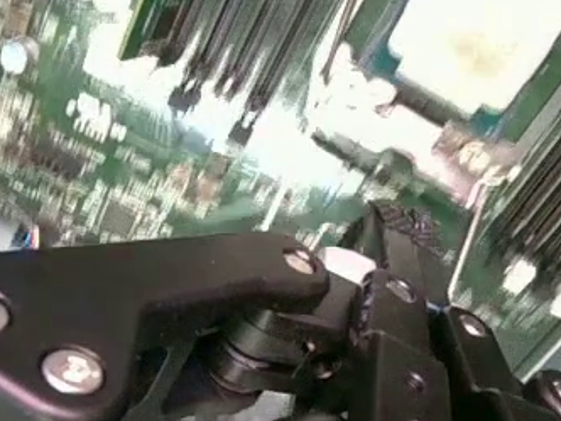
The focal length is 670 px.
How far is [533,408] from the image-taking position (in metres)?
0.096

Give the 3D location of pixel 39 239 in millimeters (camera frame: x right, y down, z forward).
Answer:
(-89, 11, 260)

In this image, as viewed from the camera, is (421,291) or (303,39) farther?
(303,39)

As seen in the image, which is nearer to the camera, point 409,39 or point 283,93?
point 409,39

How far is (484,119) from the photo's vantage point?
211 millimetres

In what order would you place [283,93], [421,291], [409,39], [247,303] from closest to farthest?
[247,303]
[421,291]
[409,39]
[283,93]

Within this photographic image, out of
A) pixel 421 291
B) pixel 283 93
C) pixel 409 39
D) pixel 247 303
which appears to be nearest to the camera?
pixel 247 303

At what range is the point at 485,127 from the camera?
213mm

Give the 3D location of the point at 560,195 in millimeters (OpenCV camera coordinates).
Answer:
(94, -5, 219)

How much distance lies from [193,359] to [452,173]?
140mm

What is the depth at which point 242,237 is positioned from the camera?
113 millimetres

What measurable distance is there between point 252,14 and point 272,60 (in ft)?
0.047

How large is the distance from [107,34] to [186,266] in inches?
5.72

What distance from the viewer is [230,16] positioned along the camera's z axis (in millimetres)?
212

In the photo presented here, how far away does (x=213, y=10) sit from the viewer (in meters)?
0.212

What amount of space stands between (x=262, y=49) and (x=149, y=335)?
0.478 feet

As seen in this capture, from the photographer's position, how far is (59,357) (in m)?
0.070

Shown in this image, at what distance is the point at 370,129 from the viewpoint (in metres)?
0.219

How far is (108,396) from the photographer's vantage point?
0.069m

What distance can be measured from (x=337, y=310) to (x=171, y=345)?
34 mm

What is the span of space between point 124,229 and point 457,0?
13.9 cm

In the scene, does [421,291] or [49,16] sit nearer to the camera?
[421,291]

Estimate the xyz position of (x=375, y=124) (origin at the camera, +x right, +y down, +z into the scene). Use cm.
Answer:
(3.1, -2.7, 21.7)
